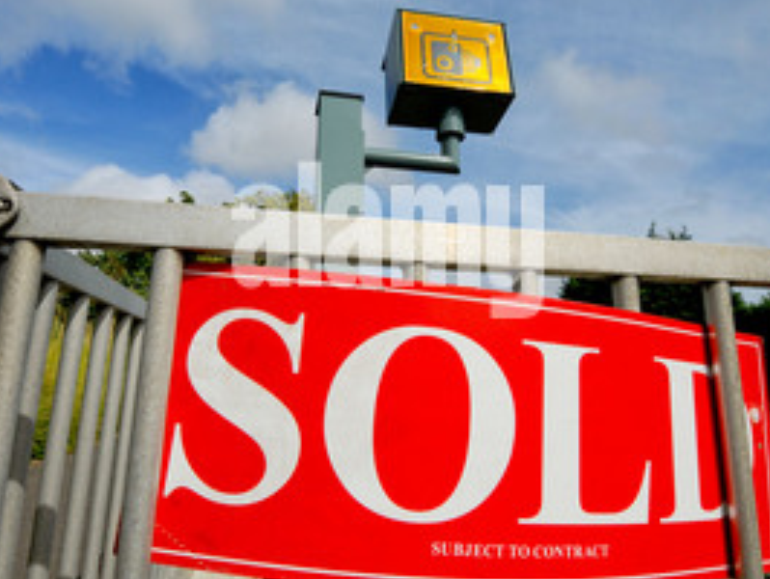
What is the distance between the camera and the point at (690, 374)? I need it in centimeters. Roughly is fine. 92 centimetres
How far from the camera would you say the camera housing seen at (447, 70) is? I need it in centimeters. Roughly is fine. 272 centimetres
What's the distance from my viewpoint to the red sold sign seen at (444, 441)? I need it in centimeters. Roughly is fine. 80 centimetres
